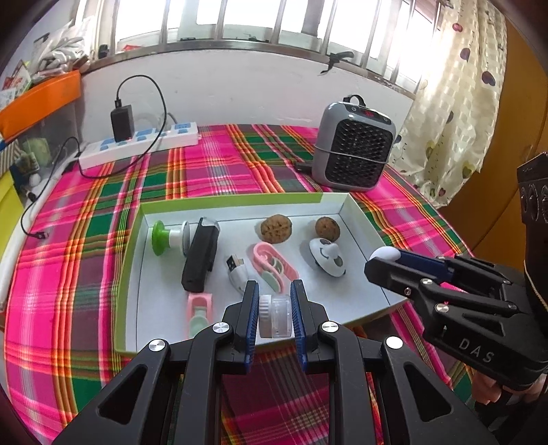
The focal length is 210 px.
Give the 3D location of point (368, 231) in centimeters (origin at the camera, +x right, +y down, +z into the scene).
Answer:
(10.4, -0.2, 21.7)

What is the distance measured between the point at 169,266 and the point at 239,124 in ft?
1.337

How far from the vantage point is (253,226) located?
9.04 inches

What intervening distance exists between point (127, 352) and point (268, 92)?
1.888ft

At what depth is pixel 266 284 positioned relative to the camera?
18.5 centimetres

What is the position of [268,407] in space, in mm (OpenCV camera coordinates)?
(-4, 126, 114)

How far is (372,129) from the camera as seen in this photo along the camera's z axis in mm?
239

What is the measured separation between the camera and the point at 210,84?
15.89 inches

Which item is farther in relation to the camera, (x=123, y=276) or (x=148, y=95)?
(x=148, y=95)

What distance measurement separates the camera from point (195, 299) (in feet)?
0.468

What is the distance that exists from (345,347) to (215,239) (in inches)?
5.85

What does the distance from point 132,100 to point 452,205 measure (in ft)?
3.751

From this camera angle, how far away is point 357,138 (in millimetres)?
247

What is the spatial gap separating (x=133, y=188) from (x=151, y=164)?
70mm

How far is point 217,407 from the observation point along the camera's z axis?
0.045 meters

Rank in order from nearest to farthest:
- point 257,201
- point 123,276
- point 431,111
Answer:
point 123,276, point 257,201, point 431,111

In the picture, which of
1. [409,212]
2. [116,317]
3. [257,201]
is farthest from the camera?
[409,212]

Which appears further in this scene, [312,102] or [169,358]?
[312,102]

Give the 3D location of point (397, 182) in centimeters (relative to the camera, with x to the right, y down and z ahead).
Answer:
(26.9, -10.9, 39.4)

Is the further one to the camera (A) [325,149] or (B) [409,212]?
(B) [409,212]

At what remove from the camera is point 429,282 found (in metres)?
0.094

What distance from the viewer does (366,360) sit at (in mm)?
63
